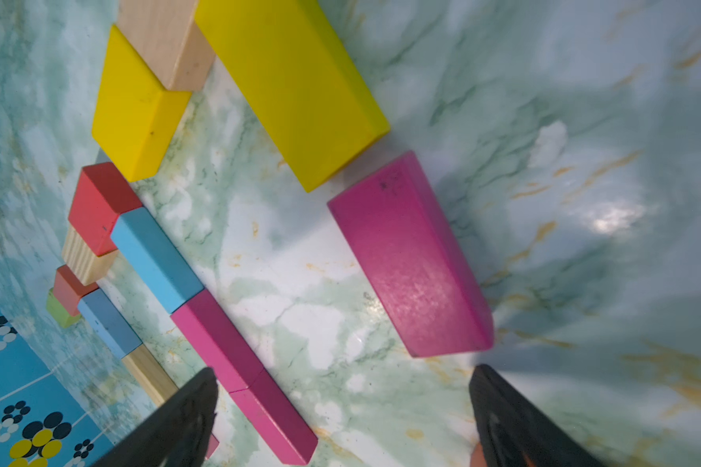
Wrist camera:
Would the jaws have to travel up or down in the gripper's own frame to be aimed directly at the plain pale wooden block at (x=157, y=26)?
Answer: up
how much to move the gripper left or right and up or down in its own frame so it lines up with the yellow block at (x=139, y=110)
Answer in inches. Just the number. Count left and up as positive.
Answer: [3, 3]
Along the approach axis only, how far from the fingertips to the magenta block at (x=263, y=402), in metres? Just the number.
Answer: 0.04
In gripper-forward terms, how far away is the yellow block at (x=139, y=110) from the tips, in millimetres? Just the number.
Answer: 52
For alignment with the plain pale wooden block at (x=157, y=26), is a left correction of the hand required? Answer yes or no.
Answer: yes
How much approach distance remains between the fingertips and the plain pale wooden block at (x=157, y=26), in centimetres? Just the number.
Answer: 4
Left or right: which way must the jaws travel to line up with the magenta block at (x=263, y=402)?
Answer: left
